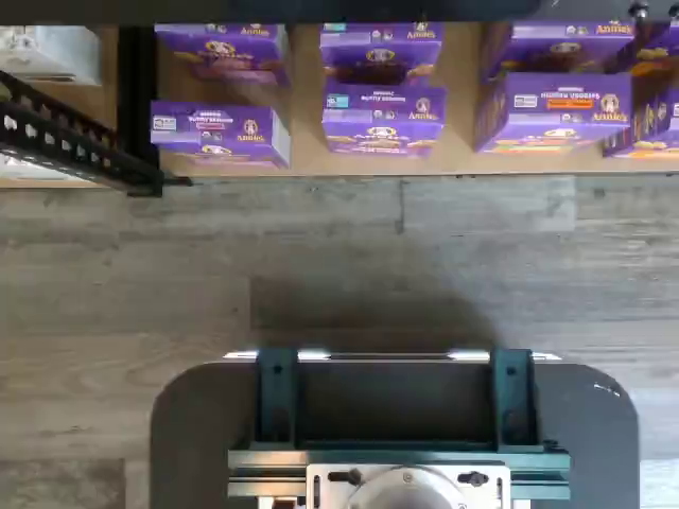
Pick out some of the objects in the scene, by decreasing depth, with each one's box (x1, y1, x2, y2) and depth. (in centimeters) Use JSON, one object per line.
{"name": "purple snack box", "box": [155, 24, 289, 85], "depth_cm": 77.8}
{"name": "white box", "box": [0, 25, 101, 85], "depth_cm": 77.4}
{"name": "purple snack box", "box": [604, 87, 679, 158], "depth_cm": 75.7}
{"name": "purple snack box", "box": [481, 20, 634, 81], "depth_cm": 74.8}
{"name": "purple snack box", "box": [320, 22, 445, 85], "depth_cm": 74.5}
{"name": "purple snack box", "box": [151, 101, 291, 168], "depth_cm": 72.7}
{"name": "purple snack box", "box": [323, 82, 446, 157], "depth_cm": 72.3}
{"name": "purple snack box", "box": [475, 73, 631, 154], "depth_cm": 71.8}

